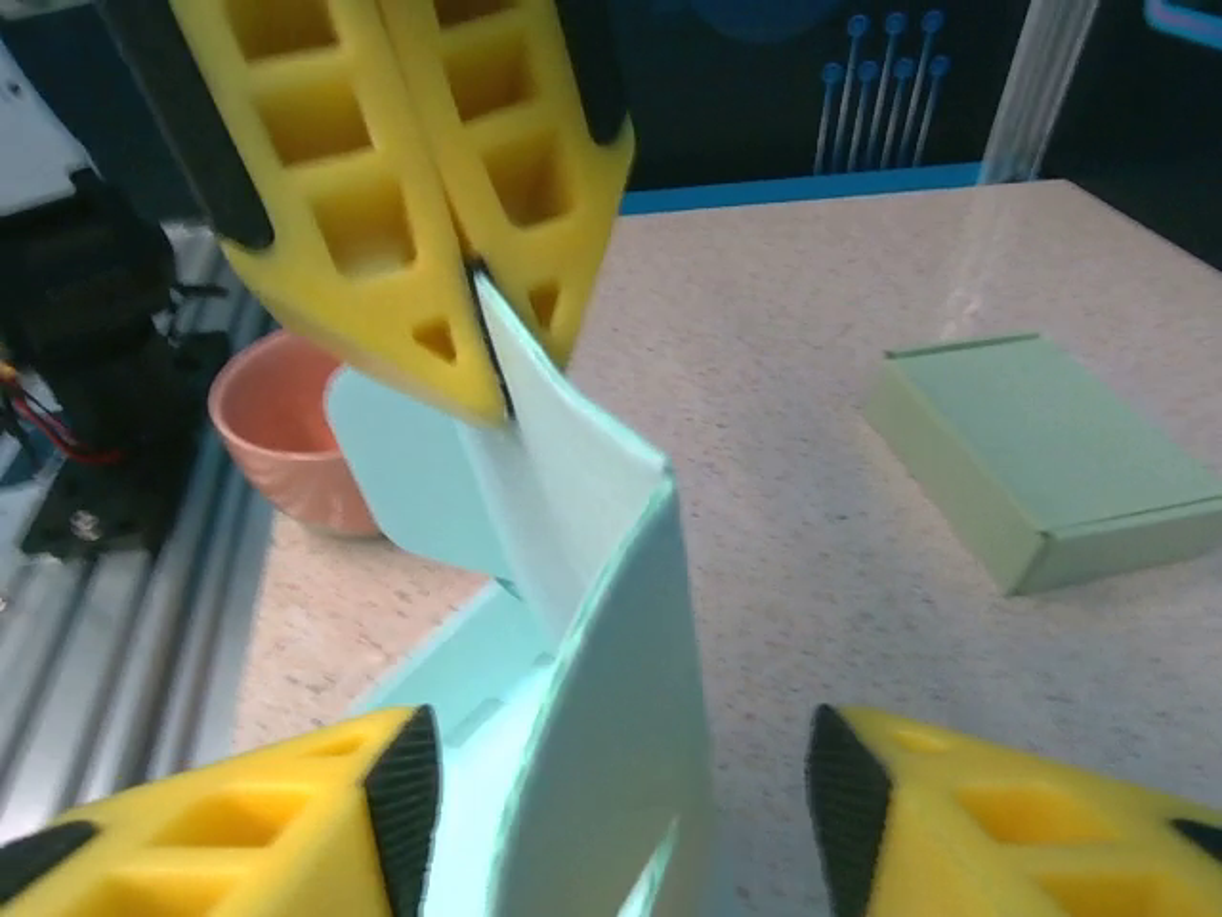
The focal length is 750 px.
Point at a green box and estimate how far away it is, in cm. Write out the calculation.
Location: (1062, 488)
Endpoints: (891, 353), (1147, 565)
Apparent size = √((1147 − 891)² + (565 − 353)²) = 332 px
Actual size ≈ 16.6 cm
Depth = focal length × actual size / apparent size = 750 × 16.6 / 332 = 37.5 cm
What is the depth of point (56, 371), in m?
0.375
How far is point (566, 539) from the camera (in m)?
0.100
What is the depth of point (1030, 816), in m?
0.070
